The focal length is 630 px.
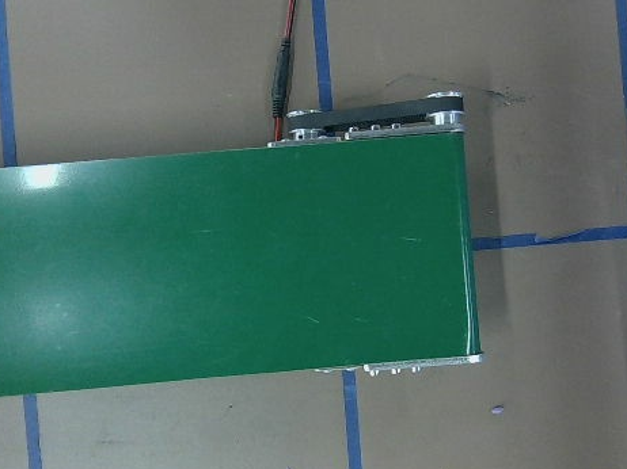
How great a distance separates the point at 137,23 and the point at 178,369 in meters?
0.263

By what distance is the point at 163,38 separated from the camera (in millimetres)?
490

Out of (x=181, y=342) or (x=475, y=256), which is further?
(x=475, y=256)

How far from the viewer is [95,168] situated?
0.423 metres

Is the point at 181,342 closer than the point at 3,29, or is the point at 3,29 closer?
the point at 181,342

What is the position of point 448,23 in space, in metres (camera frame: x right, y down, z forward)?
(0.104, -0.162, 0.482)

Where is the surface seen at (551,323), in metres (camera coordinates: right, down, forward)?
(0.185, 0.069, 0.474)

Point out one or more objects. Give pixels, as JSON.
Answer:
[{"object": "red wire", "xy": [291, 15]}]

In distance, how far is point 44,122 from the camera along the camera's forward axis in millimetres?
492

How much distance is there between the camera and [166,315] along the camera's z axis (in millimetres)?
418

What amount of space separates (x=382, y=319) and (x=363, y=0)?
0.247m

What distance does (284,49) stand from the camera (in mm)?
481

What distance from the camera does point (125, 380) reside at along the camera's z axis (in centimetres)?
41.6

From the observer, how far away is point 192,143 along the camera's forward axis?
1.600ft

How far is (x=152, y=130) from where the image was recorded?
48.9 centimetres

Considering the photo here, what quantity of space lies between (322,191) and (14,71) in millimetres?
261

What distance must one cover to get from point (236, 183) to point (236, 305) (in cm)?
8.0
